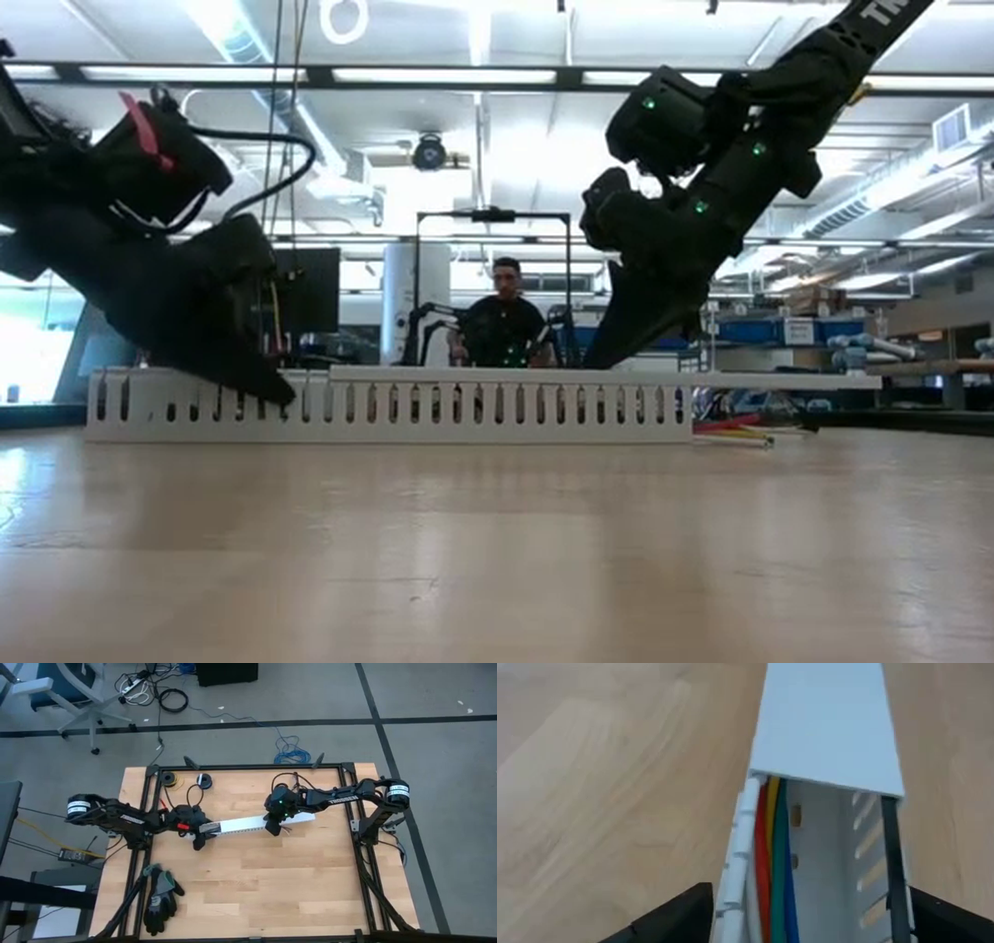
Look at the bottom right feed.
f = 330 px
Input: how far should the hand go to the side and up or down to be in front of the thin dark strip at <891, 888>
Round it.
Output: Right by 2 cm / up by 1 cm.
Input: Estimate the distance from the camera to the thin dark strip at <891, 888>. Round it.
Output: 9 cm.
